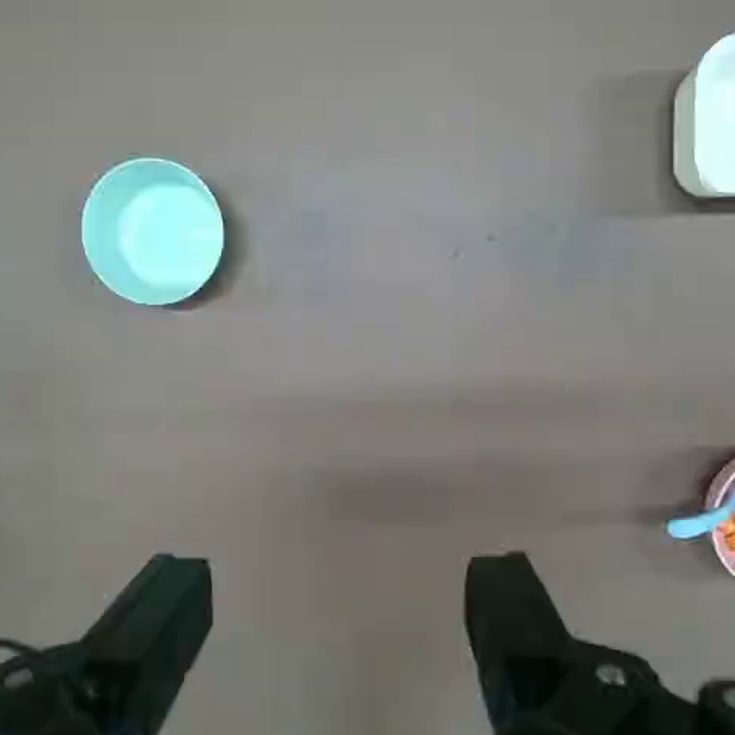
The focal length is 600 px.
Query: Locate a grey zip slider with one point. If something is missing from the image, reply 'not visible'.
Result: not visible
Query: Give a pixel on a spoon, and its distance along the optical axis in cm. If something is missing from the image, reply 'not visible'.
Result: (x=704, y=522), 49.5 cm
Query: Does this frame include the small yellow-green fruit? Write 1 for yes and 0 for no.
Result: 0
